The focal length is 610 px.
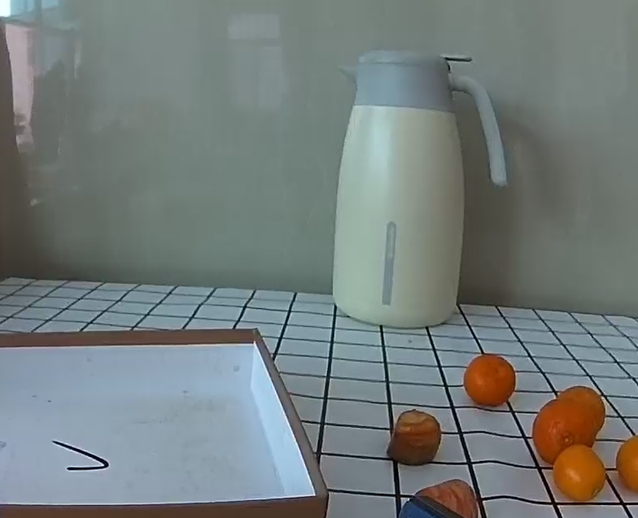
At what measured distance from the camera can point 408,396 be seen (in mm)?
449

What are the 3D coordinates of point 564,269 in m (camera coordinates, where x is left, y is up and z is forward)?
(-0.307, -0.004, 0.716)

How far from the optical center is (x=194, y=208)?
28.78 inches

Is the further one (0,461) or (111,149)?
(111,149)

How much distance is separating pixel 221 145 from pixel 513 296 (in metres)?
0.396

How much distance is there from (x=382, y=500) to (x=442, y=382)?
7.10 inches

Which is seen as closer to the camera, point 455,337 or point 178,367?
point 178,367

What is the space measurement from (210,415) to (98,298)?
31.8cm

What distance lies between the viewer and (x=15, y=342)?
1.278 feet

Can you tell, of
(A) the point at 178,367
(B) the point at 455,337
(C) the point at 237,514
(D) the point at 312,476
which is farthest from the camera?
(B) the point at 455,337

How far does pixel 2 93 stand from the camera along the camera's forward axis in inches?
28.15

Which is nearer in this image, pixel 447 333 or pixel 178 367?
pixel 178 367

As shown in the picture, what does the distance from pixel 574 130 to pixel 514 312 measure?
235 millimetres

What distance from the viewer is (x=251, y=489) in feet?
1.016

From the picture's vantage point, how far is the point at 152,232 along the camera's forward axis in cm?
73.9

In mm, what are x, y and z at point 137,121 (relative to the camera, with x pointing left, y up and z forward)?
(216, 174, 716)

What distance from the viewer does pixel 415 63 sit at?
56.3 centimetres

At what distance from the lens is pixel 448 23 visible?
0.675 metres

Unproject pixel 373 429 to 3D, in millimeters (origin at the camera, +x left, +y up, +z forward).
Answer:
(-38, -112, 394)

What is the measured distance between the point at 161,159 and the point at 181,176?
0.108 feet

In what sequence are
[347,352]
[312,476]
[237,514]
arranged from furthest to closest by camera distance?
[347,352] → [312,476] → [237,514]

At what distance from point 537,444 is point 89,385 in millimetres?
305

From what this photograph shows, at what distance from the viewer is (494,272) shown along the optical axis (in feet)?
2.368
